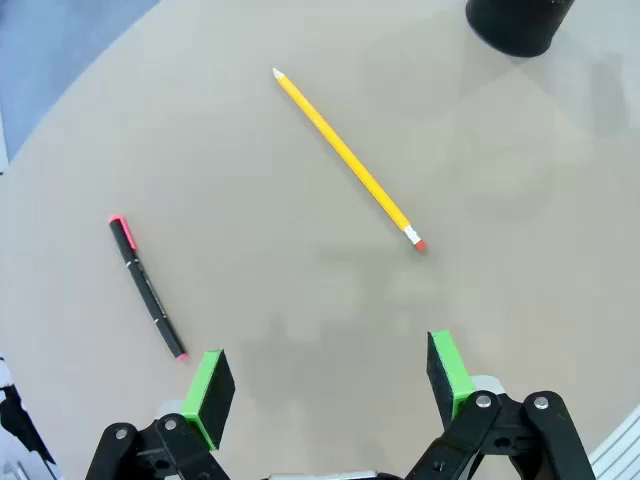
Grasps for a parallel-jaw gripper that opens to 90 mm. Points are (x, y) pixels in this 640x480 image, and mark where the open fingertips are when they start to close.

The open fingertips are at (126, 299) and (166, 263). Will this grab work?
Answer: Yes

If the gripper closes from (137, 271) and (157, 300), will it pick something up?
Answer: No

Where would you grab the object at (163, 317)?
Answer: [[134, 295], [160, 274]]

